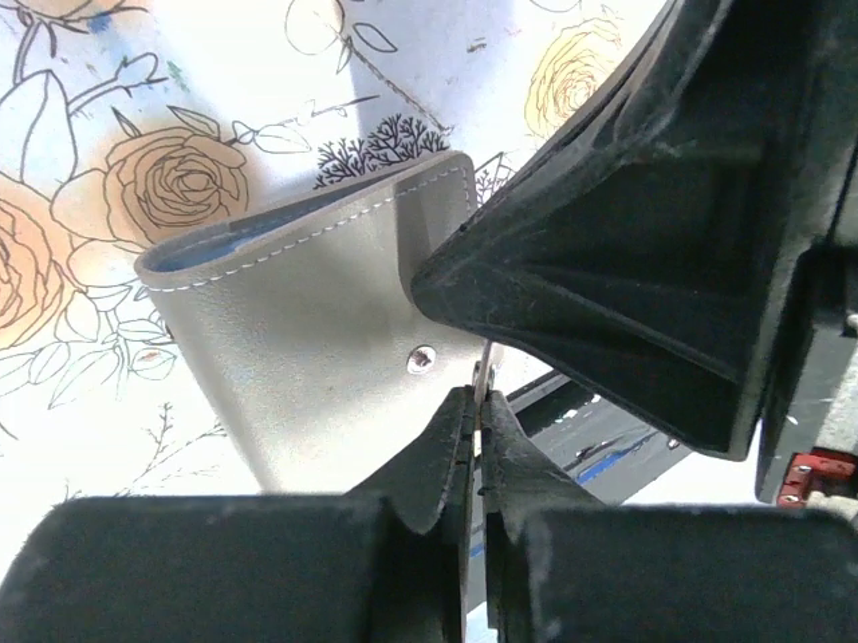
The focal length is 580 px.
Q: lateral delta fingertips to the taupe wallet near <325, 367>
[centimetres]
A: left: 3.6 centimeters
